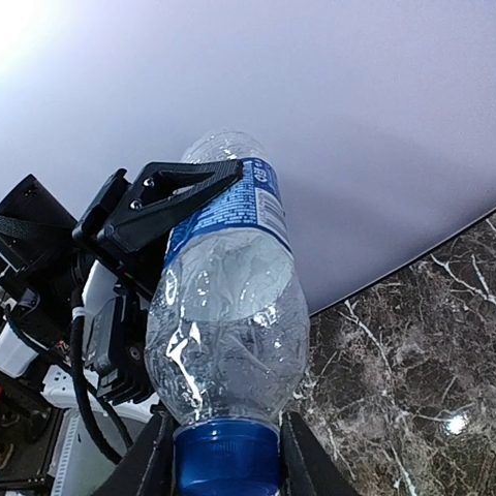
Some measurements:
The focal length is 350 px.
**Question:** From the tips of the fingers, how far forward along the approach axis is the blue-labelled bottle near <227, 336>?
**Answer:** 25 mm

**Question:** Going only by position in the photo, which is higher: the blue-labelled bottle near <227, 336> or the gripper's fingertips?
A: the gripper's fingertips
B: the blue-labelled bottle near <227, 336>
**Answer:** B

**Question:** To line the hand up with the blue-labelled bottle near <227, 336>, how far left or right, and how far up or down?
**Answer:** right: 0 mm, up: 15 mm

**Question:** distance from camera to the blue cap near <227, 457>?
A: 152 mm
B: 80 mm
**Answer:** B

